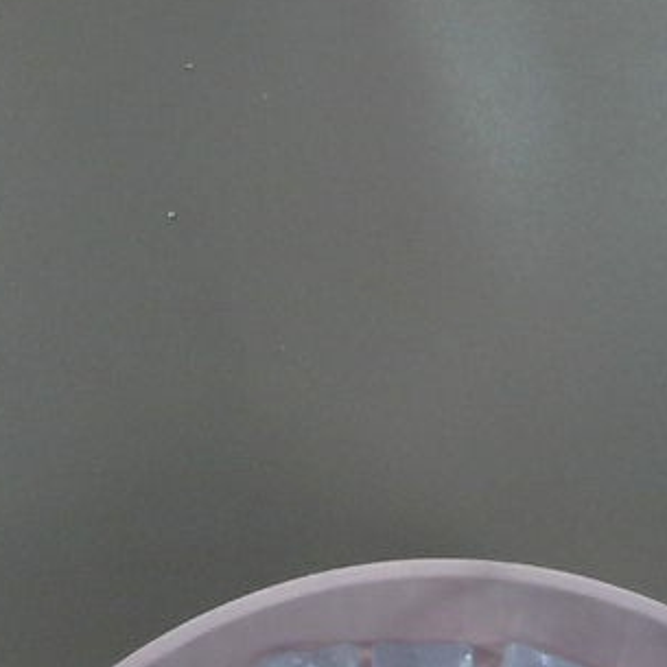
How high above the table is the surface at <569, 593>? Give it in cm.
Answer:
10.2 centimeters.
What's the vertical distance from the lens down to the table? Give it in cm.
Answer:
28.9 centimeters.
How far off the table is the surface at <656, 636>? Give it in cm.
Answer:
9.6 centimeters.
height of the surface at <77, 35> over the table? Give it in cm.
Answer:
0.0 centimeters.
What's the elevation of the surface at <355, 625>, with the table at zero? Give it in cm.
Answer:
8.9 centimeters.
